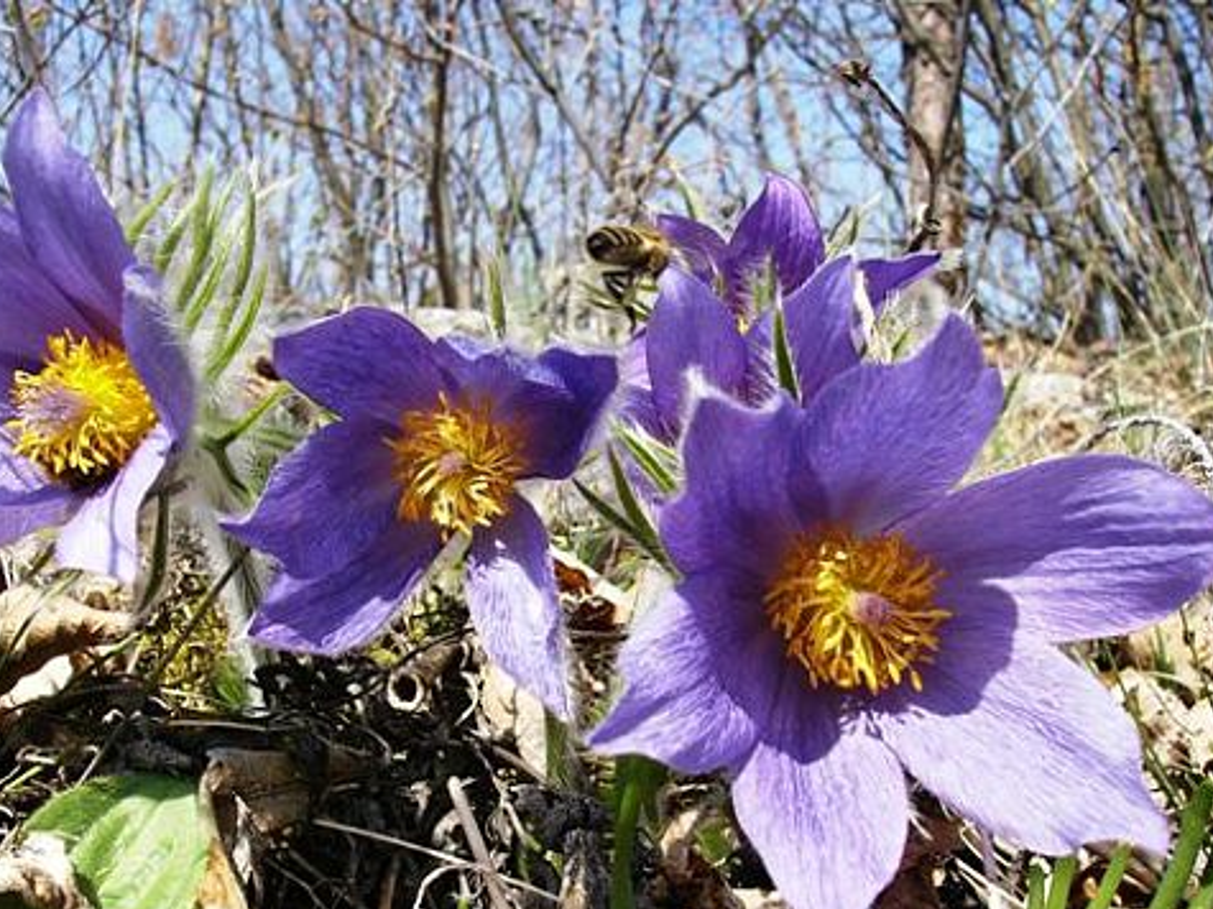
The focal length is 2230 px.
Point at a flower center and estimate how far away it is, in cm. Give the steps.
Position in the image: (856, 608)
Opposite edges: (780, 570), (935, 649)
Span in pixels = √((935 - 780)² + (649 - 570)²) = 174 px
True span ≈ 1.8 cm
Distance from the camera = focal length · true span / span in pixels = 2230 · 1.8 / 174 = 23.1 cm
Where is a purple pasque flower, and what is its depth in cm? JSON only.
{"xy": [905, 624], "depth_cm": 23.3}
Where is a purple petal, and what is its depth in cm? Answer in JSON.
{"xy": [1084, 542], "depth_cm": 22.6}
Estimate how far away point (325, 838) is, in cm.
26.1
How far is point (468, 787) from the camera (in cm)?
26.8
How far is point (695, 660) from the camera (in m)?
0.218
